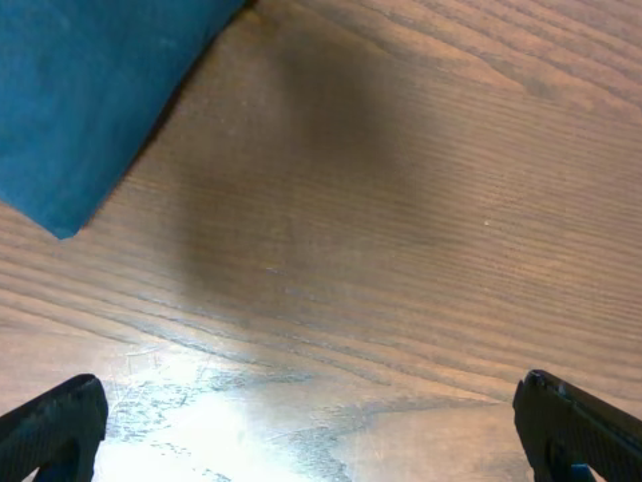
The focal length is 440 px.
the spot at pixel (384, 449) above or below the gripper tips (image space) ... below
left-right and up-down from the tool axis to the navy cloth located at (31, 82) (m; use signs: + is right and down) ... [-0.105, -0.055]
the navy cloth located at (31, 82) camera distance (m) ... 0.163
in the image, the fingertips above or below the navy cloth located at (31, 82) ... below
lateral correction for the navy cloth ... left
